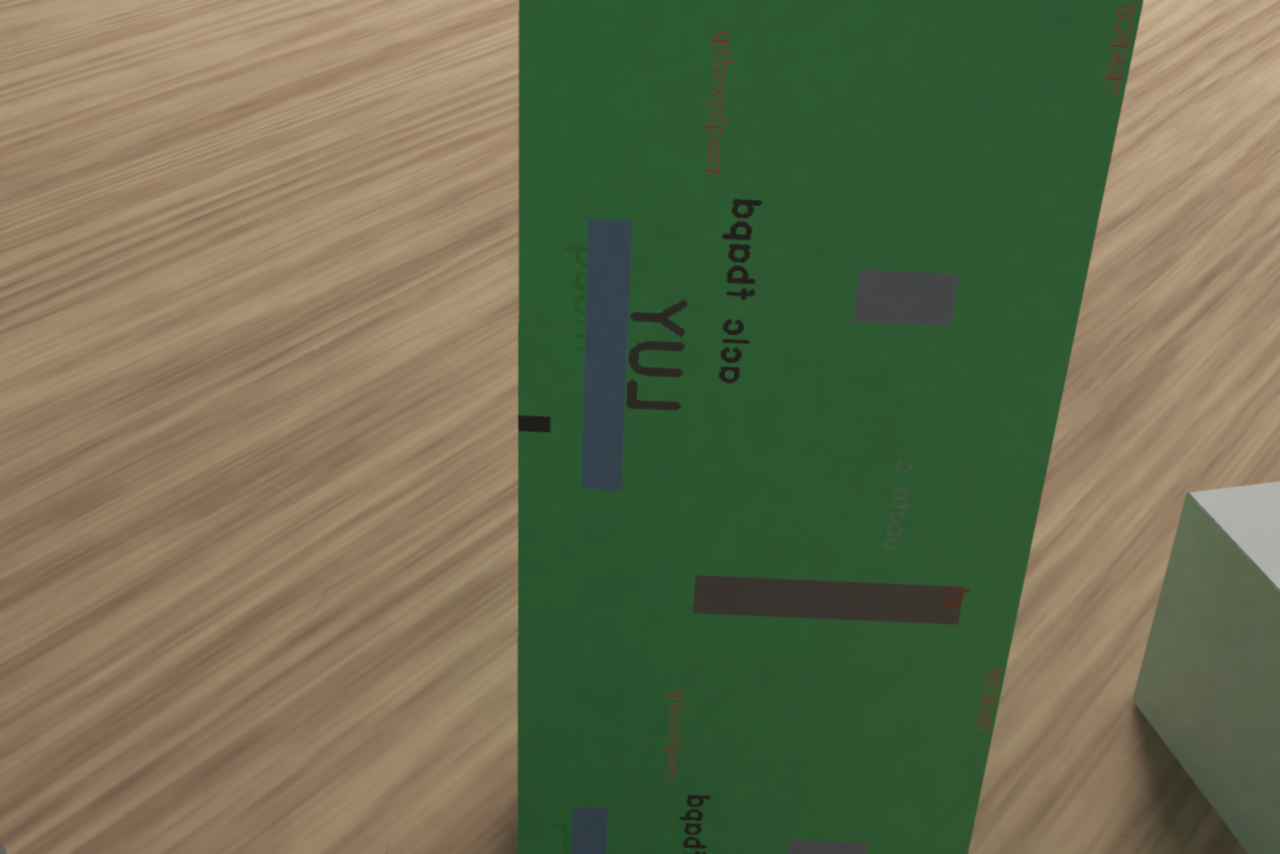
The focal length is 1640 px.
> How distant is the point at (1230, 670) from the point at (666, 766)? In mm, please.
139
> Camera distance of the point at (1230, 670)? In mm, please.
322
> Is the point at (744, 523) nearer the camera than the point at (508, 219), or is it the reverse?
point at (744, 523)
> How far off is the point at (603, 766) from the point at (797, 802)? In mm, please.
29
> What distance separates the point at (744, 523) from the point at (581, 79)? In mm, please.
64
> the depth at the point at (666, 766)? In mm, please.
239
